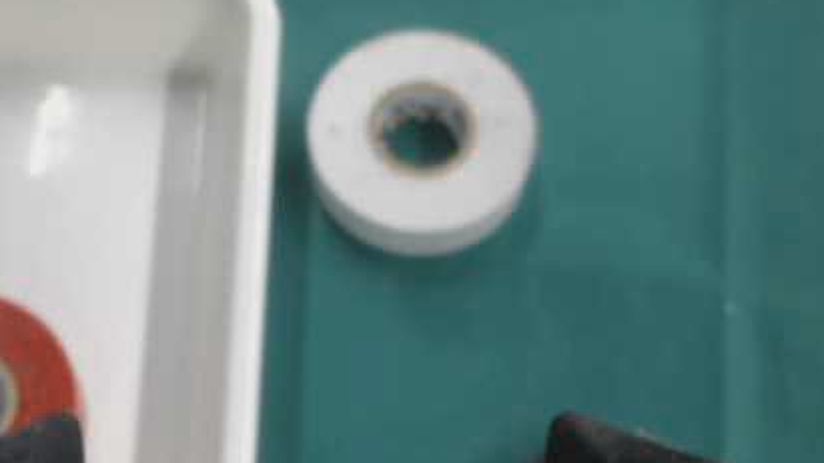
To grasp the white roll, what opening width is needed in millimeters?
77 millimeters
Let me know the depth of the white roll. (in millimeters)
421 millimeters
